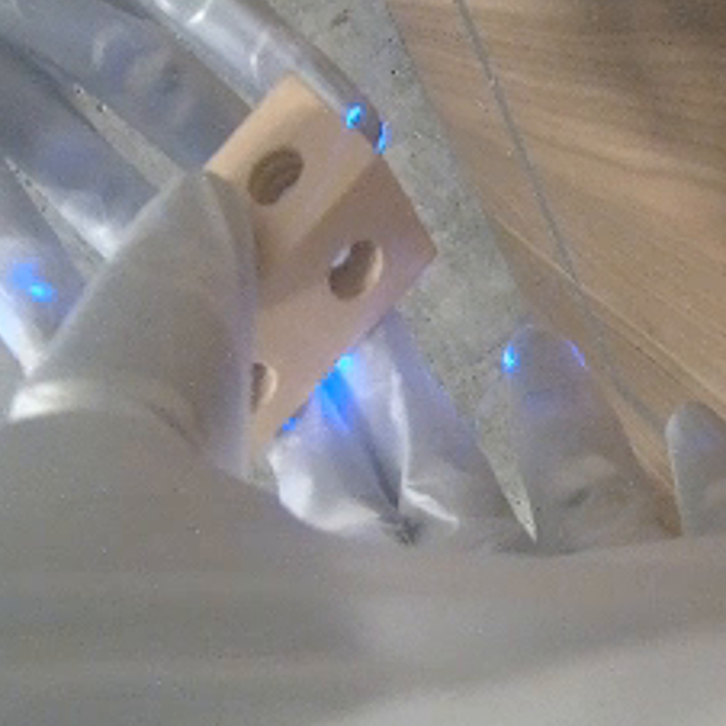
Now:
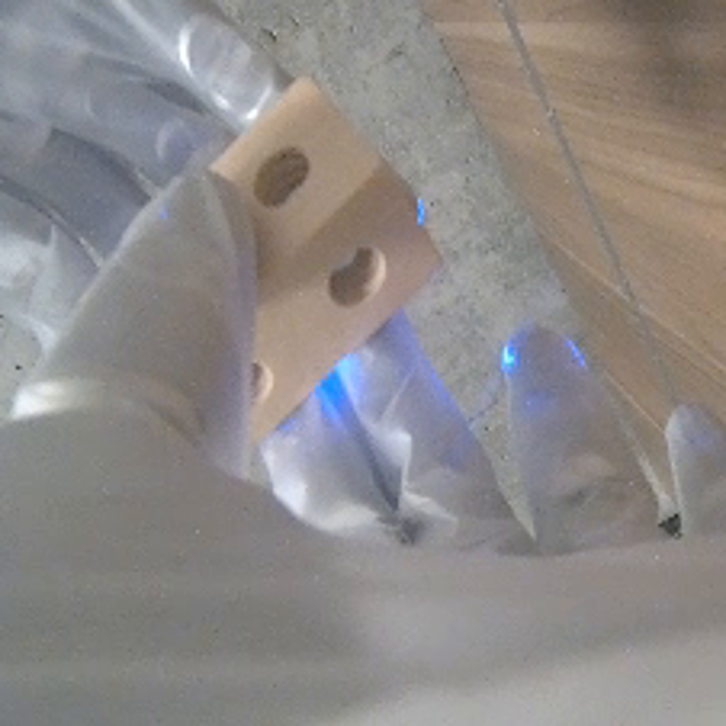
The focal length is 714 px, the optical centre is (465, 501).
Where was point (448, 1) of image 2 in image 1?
out of view
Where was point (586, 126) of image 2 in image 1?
[526, 95]
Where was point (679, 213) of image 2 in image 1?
[615, 183]
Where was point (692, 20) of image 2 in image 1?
out of view
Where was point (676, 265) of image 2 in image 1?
[613, 238]
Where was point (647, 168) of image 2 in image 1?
[584, 136]
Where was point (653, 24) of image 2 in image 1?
out of view
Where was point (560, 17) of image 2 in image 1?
out of view
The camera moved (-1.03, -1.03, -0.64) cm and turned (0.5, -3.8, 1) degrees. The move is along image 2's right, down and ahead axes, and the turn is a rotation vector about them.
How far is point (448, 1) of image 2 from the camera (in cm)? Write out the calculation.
Same point in image 1: out of view, so can't triangulate
Depth ≈ 49.0 cm
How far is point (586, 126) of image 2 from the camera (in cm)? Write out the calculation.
Same point in image 1: (526, 95)
Lens distortion: small, but non-square pixels can throw off triangulation
Depth ≈ 37.4 cm
